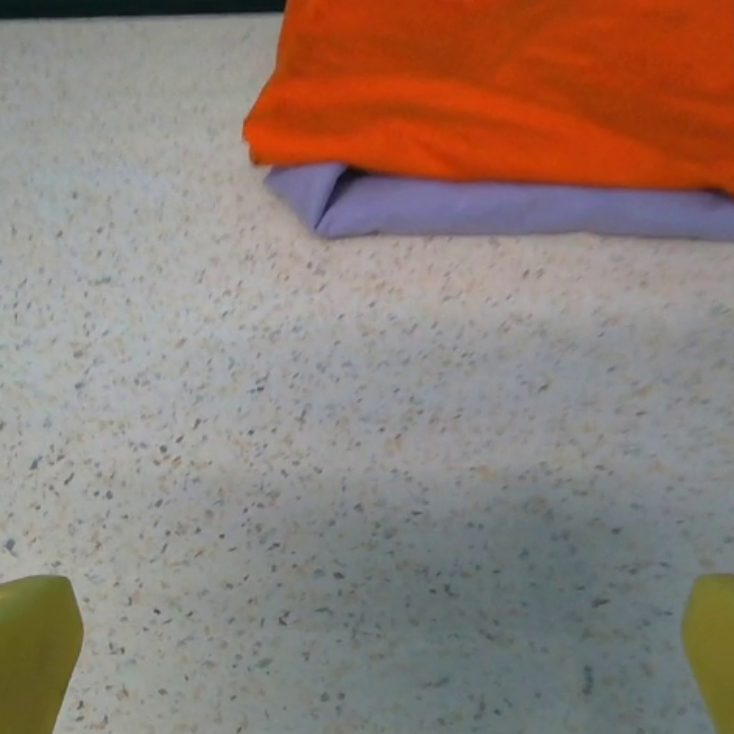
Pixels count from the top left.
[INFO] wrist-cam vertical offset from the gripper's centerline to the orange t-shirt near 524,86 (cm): up 7.0
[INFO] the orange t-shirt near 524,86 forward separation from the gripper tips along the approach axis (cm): 25.5
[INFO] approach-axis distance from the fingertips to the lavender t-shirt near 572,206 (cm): 21.7
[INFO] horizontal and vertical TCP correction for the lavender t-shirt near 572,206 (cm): right 9.0, then up 2.0
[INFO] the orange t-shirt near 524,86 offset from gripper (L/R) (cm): right 7.1
